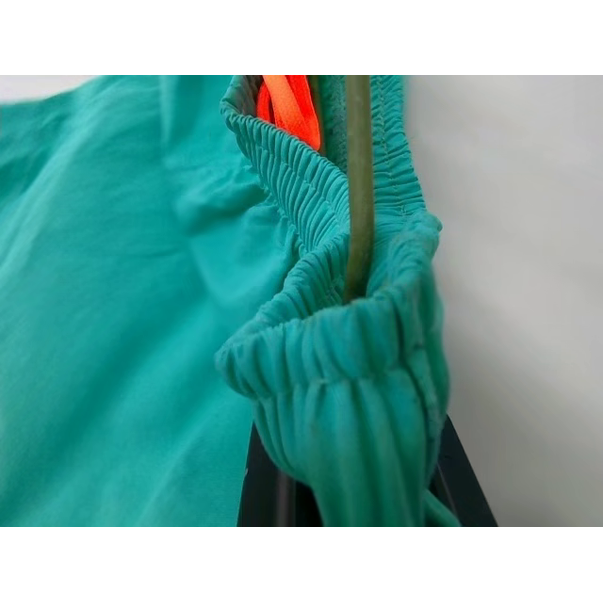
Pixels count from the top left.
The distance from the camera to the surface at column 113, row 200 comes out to eighteen centimetres.
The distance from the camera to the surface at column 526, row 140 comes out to nineteen centimetres.
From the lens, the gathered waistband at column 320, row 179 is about ten centimetres away.
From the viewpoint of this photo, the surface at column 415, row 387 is six centimetres away.
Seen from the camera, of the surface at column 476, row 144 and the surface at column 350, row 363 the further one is the surface at column 476, row 144.
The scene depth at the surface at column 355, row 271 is seven centimetres.
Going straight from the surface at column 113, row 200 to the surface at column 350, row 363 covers sixteen centimetres.
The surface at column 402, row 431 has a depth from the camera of six centimetres.
